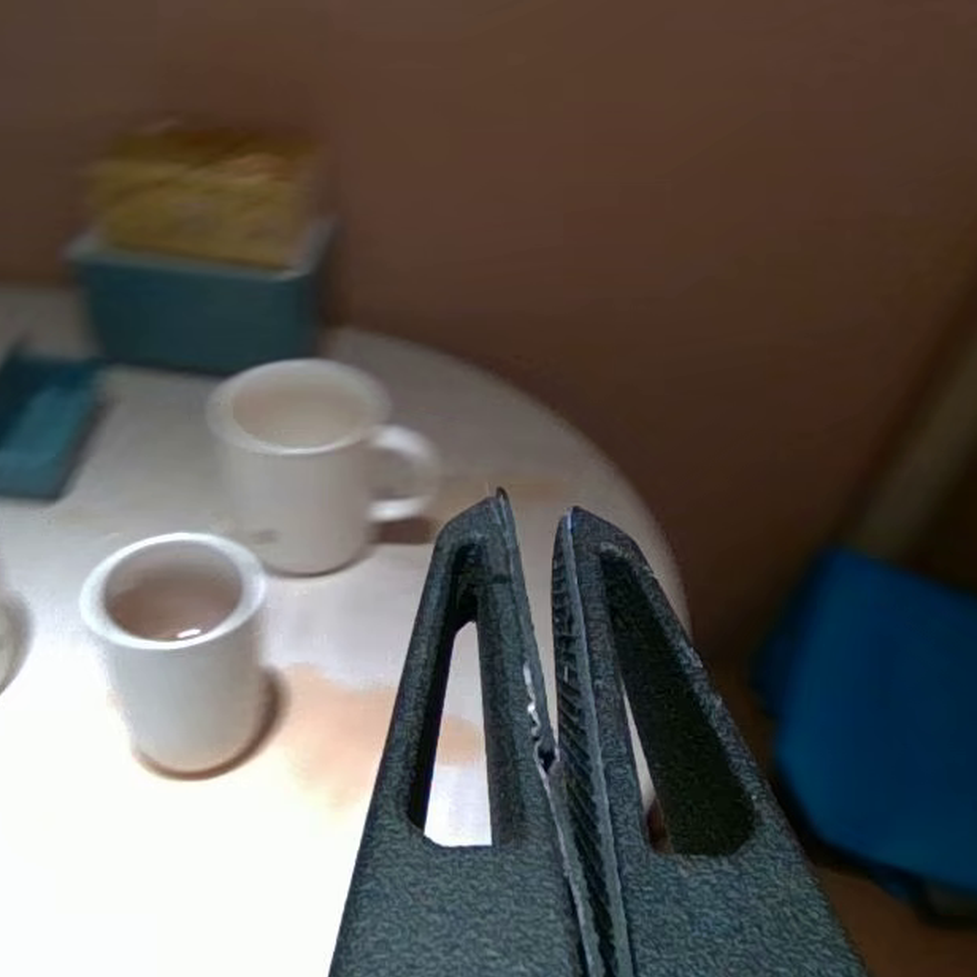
Estimate how far from the lens the cup at 303,409 is. Measure in inches.
24.4 in
Before the grasp: does the cup at 303,409 fit within a 10 in grip aperture?
yep
